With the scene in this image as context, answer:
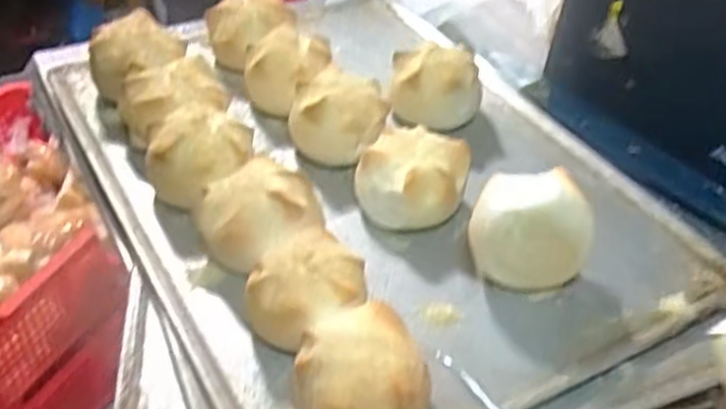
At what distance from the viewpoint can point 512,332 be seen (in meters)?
0.457

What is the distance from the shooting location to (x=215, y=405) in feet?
1.324

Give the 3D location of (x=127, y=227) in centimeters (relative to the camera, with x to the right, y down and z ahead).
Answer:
(-15.2, 1.5, 50.2)

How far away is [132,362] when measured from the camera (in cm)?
43.5

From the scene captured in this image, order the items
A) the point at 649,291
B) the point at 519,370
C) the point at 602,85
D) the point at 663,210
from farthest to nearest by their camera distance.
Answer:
the point at 602,85, the point at 663,210, the point at 649,291, the point at 519,370

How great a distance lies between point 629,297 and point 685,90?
17.8cm

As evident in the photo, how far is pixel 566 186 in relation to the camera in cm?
44.6

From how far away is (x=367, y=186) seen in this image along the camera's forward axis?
514 mm

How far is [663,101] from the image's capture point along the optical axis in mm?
578

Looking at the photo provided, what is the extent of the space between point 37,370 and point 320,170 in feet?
2.211

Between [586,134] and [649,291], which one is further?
[586,134]

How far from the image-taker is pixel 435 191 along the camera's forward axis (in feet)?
1.636

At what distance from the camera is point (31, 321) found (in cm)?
99.8

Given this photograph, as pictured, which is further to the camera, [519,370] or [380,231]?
[380,231]

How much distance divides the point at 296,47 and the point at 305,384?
30.0cm

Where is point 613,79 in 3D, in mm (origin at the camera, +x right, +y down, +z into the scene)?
(192, -96, 598)

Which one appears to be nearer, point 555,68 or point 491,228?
point 491,228

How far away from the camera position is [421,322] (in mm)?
456

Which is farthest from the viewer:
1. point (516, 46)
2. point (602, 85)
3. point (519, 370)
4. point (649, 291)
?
point (516, 46)

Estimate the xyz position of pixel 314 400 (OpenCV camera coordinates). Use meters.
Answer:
(-0.023, 0.094, 0.374)

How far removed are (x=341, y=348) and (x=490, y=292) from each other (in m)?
0.138

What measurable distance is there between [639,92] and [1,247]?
90.3cm

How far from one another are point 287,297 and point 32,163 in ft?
3.172
